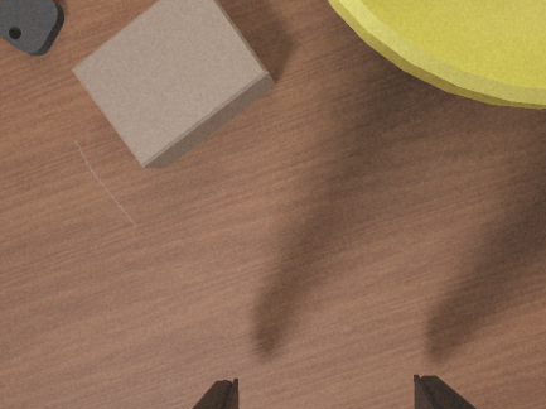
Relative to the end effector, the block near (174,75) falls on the left.
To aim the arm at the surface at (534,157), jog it 0.065 m to the right and 0.072 m up.
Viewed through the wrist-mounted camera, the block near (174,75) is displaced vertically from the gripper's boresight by 0.094 m up.
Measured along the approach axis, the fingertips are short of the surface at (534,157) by 0.014 m.
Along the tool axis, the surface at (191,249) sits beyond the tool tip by 0.019 m.
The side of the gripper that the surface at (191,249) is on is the left.
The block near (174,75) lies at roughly 0.120 m from the camera.
